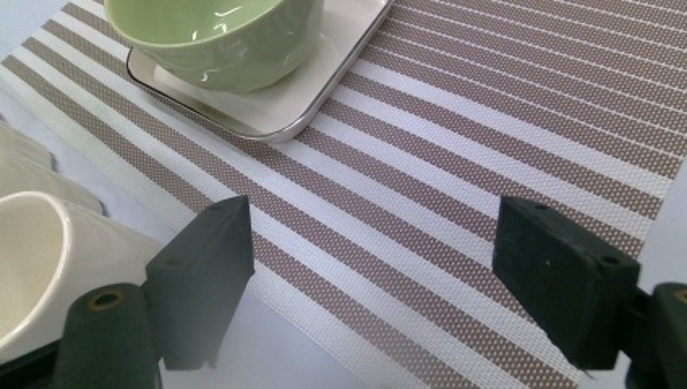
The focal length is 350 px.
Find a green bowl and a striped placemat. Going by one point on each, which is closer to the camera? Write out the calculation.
Green bowl: pixel (230, 44), depth ≈ 16.0 cm
Striped placemat: pixel (504, 98), depth ≈ 19.2 cm
Compare the depths: 16.0 < 19.2
Closer to the camera: green bowl
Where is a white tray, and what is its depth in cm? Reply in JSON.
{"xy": [266, 115], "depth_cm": 21.4}
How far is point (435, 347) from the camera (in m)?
0.151
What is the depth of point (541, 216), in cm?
8.3
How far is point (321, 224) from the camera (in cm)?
18.3
